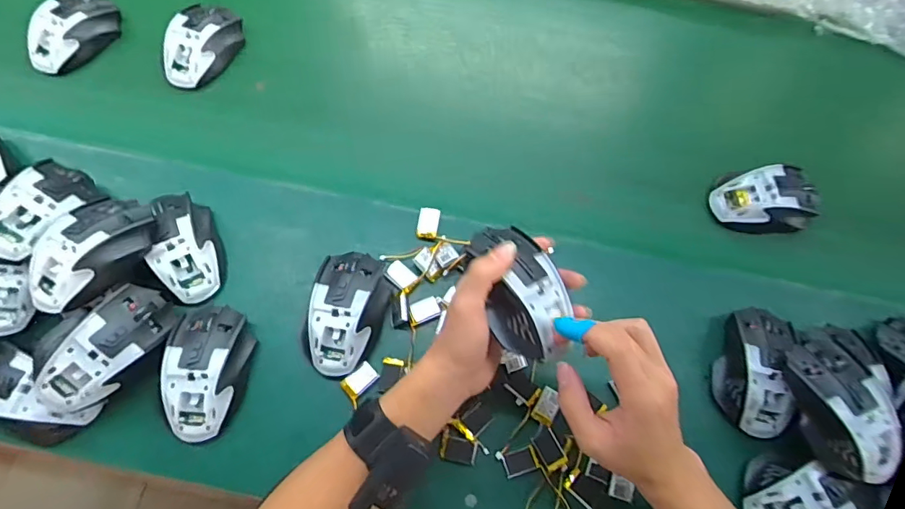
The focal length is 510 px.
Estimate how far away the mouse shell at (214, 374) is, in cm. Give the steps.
Opposite edges: (220, 305), (187, 443)
Physical span ≈ 12.8 cm
Apparent span = √((220 − 187)² + (443 − 305)²) = 142 px
Depth = focal length × physical span ÷ apparent span = 510 × 12.8 ÷ 142 = 46.0 cm
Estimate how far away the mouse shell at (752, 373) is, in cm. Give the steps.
Opposite edges: (753, 307), (755, 438)
Physical span ≈ 12.4 cm
Apparent span = √((755 − 753)² + (438 − 307)²) = 131 px
Depth = focal length × physical span ÷ apparent span = 510 × 12.4 ÷ 131 = 48.3 cm
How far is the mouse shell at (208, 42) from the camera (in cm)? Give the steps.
Opposite edges: (198, 4), (198, 88)
Physical span ≈ 10.1 cm
Apparent span = 88 − 4 = 84 px
Depth = focal length × physical span ÷ apparent span = 510 × 10.1 ÷ 84 = 61.3 cm
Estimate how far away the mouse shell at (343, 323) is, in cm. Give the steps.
Opposite edges: (363, 253), (327, 377)
Physical span ≈ 12.3 cm
Apparent span = √((363 − 327)² + (377 − 253)²) = 129 px
Depth = focal length × physical span ÷ apparent span = 510 × 12.3 ÷ 129 = 48.6 cm
